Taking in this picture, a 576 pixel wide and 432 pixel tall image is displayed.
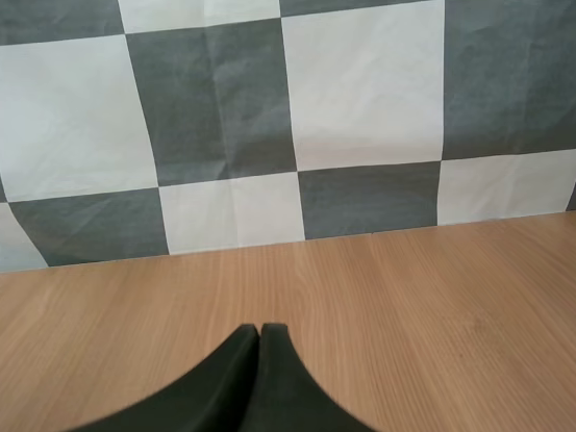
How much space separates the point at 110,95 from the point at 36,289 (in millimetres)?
218

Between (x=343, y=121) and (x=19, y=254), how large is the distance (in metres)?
0.393

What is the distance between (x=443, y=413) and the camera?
0.809ft

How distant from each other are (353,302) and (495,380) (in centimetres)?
12.9

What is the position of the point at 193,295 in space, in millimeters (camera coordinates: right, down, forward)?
(-91, 77, 392)

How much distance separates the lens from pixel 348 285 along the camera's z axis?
0.380 meters

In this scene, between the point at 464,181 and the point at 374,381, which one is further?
the point at 464,181

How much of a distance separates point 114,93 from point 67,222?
152 mm

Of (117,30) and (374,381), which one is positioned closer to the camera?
(374,381)

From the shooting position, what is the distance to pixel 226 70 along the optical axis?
0.420 metres

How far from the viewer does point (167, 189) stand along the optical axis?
0.457 m

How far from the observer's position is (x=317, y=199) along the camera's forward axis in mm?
458

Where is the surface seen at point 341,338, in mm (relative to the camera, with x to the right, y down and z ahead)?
(43, 98, 317)

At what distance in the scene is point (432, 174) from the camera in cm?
43.7

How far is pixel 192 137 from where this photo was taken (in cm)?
44.3

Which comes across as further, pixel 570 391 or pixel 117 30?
pixel 117 30

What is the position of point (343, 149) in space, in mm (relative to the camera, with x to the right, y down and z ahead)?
(60, -72, 436)

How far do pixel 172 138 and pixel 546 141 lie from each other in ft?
1.302

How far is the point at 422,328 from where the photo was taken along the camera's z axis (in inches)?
12.50

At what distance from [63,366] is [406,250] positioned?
332mm

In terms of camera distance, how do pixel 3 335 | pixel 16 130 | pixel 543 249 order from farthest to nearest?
pixel 16 130 > pixel 543 249 > pixel 3 335

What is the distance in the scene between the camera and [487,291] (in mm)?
348

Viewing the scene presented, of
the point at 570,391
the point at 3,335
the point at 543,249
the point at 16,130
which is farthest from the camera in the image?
the point at 16,130
